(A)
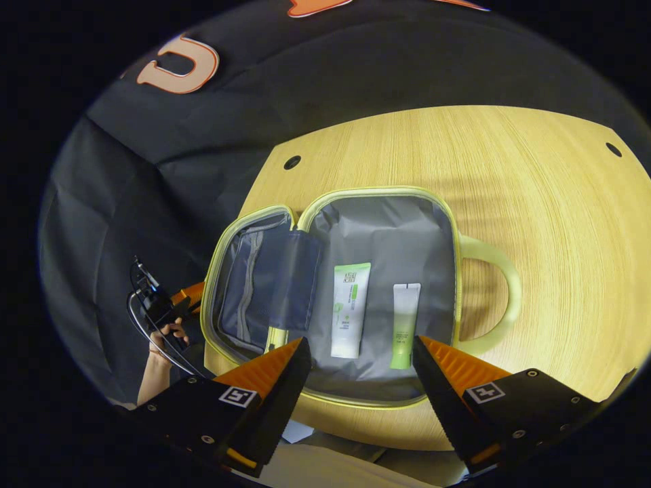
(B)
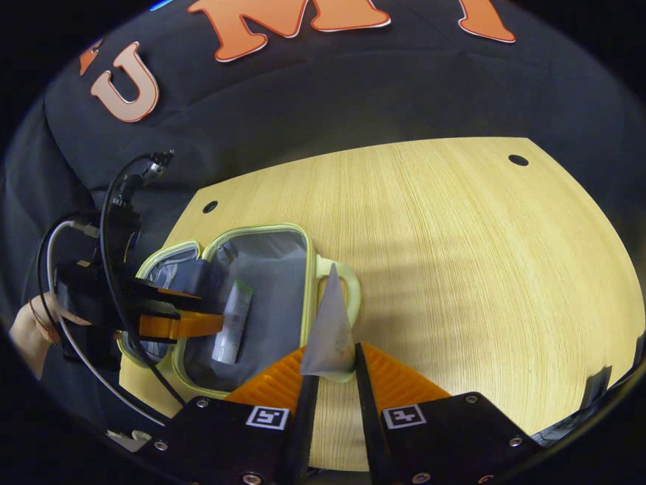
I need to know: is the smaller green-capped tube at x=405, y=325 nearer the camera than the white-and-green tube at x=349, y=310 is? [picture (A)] Yes
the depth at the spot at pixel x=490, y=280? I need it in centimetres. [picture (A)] 22.4 centimeters
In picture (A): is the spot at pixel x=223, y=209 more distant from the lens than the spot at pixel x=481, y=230 Yes
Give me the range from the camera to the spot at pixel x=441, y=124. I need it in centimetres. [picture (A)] 36.7 centimeters
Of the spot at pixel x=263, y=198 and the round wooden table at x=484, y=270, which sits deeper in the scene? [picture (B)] The spot at pixel x=263, y=198
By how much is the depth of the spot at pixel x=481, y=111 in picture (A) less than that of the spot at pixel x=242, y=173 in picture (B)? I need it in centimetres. 38.2 centimeters
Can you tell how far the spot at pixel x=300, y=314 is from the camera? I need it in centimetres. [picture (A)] 29.4 centimeters
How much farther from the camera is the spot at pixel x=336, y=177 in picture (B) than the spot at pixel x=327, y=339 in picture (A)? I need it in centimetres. 27.0 centimeters
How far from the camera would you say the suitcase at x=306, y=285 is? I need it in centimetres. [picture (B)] 29.6 centimeters
